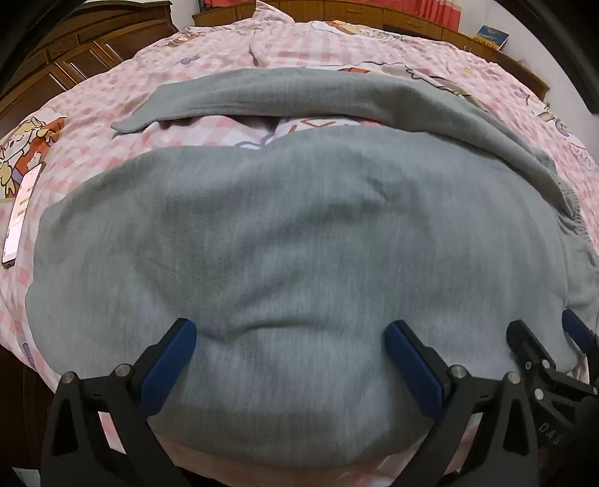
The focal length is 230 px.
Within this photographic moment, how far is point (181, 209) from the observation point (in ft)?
0.338

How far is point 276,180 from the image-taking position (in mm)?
103

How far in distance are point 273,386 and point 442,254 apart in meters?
0.099

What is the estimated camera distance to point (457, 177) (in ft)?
0.354

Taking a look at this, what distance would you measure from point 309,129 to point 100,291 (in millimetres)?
157

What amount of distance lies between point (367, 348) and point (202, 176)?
11.3 cm

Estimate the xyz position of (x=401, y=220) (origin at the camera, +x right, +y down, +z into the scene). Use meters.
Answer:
(0.053, -0.017, 0.100)

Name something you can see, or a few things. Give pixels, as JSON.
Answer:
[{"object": "pink checked bed", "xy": [93, 100]}, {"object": "phone", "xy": [22, 209]}]

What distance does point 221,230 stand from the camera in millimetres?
100

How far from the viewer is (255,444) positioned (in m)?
0.075

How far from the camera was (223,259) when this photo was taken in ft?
0.321

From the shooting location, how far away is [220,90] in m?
0.151

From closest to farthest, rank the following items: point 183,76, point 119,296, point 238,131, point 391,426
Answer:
point 391,426
point 119,296
point 238,131
point 183,76

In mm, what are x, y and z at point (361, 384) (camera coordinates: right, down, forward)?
(31, 55, 83)

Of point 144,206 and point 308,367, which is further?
point 144,206

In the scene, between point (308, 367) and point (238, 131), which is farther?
point (238, 131)

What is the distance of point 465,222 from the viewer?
98 mm

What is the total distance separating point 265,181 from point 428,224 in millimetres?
83
